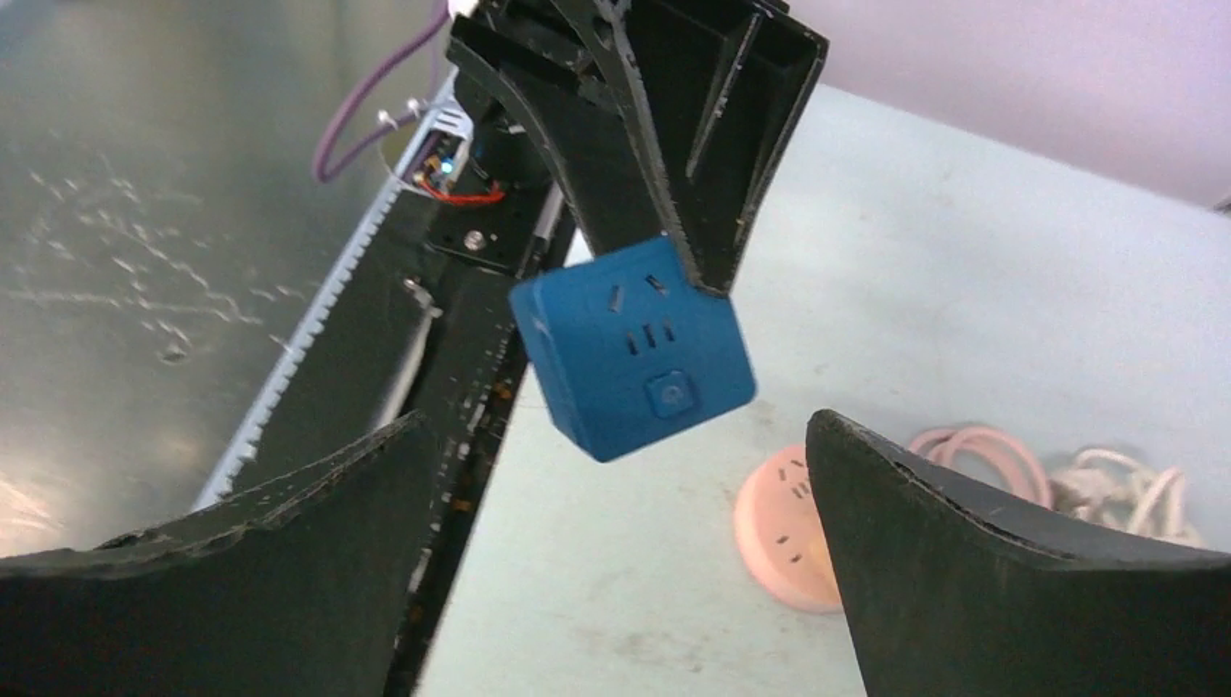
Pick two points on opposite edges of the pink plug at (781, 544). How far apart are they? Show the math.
Physical span ≈ 8.6 cm
Edges: (762, 465), (798, 609)
Apparent span = √((798 - 762)² + (609 - 465)²) = 148 px
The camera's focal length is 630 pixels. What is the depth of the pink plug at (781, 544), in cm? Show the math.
Depth = focal length · physical span / apparent span = 630 · 8.6 / 148 = 36.6 cm
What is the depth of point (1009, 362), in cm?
50.7
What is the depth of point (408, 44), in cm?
53.0
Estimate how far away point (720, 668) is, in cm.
35.4
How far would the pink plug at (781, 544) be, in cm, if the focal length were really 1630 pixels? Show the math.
Depth = focal length · physical span / apparent span = 1630 · 8.6 / 148 = 94.7 cm
